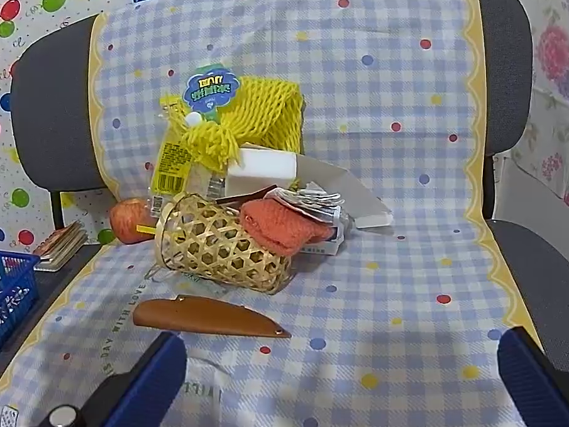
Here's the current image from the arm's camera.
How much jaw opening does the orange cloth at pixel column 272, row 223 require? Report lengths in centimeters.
About 4 centimeters
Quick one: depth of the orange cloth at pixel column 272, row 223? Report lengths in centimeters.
About 36 centimeters
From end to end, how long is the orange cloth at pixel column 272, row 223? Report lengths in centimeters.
About 7 centimeters
